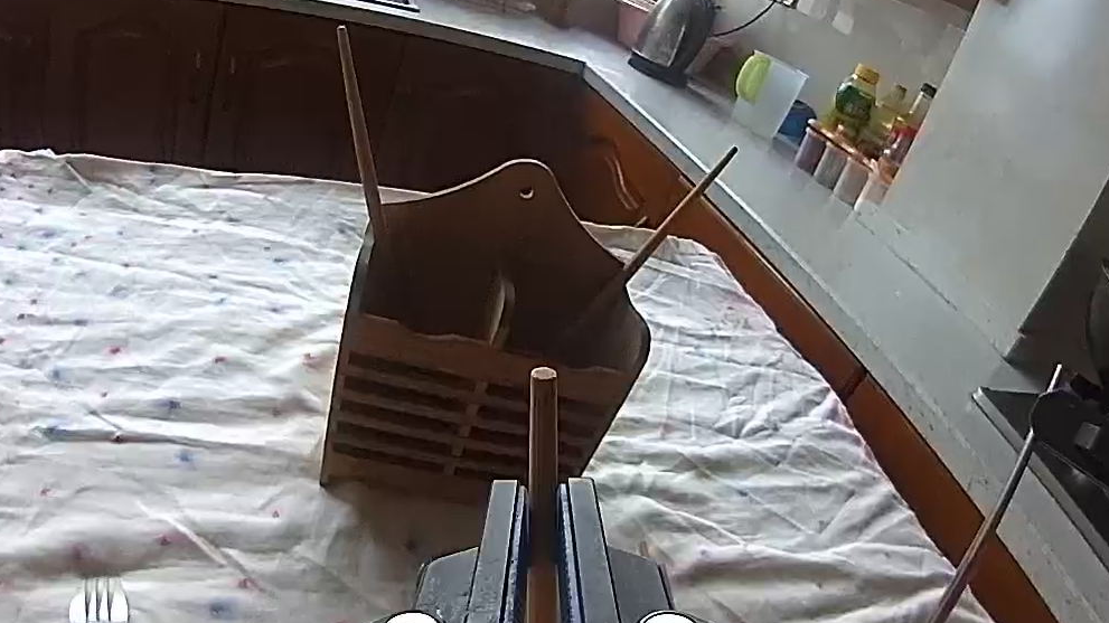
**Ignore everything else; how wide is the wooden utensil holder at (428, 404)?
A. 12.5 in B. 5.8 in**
B

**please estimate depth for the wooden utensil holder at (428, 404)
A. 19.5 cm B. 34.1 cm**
B

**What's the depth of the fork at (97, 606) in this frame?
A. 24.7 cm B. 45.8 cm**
A

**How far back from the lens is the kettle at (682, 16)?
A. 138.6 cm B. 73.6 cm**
A

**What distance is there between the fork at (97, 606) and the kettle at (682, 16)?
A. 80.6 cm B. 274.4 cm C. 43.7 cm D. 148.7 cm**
D

